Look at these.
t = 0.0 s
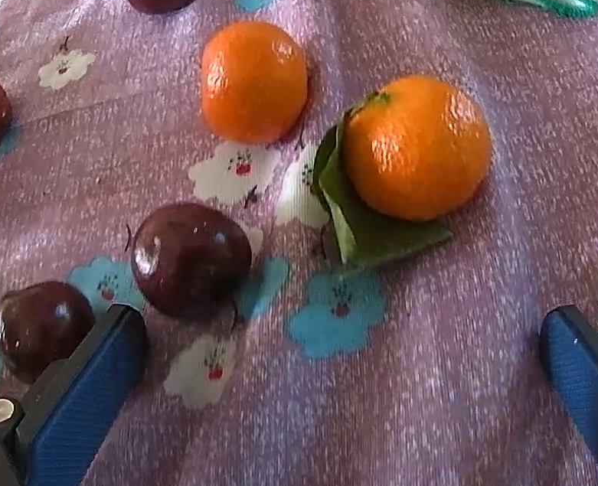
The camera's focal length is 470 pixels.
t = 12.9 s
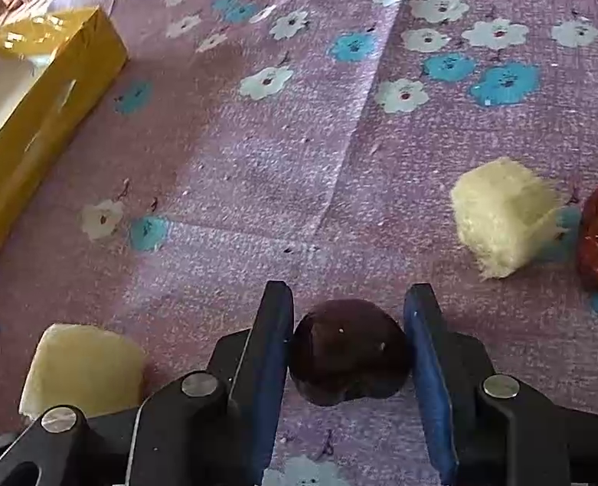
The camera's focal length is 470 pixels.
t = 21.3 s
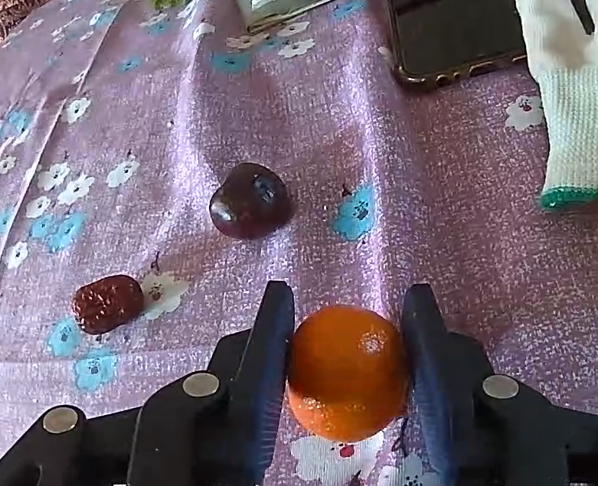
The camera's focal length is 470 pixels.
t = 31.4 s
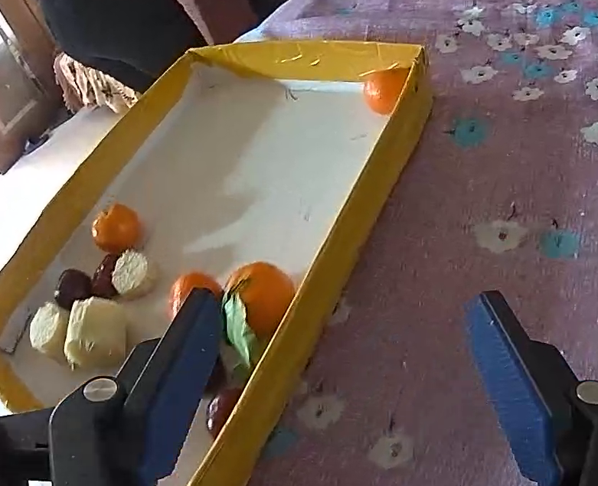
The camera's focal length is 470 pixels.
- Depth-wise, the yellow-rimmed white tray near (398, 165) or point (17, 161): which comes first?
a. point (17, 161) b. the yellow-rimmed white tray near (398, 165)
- b
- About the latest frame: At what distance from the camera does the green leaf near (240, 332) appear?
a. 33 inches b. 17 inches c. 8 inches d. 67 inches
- c
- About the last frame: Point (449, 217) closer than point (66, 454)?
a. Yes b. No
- b
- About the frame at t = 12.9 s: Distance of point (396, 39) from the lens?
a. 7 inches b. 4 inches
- a
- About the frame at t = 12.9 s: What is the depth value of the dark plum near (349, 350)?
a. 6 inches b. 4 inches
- b
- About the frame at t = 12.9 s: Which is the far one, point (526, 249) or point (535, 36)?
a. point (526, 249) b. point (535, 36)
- b
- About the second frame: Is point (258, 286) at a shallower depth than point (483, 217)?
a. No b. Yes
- a
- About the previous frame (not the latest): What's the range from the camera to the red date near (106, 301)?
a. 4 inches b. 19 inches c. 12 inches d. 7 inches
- d
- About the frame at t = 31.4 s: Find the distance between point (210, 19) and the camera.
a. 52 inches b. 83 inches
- a
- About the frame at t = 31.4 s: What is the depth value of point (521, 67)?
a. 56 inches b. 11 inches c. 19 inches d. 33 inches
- b
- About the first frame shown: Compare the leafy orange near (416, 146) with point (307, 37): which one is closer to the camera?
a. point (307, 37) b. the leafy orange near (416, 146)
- b
